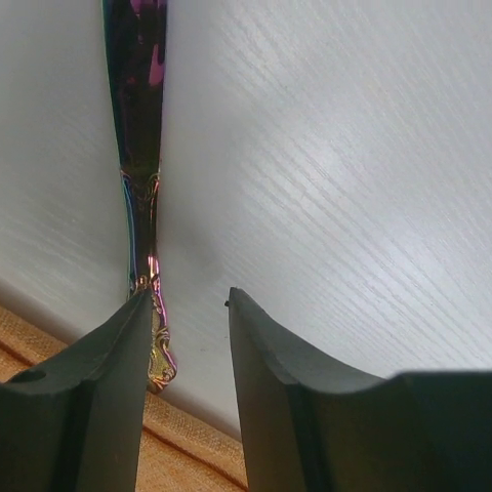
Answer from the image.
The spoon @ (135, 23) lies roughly 4 inches from the fingertips.
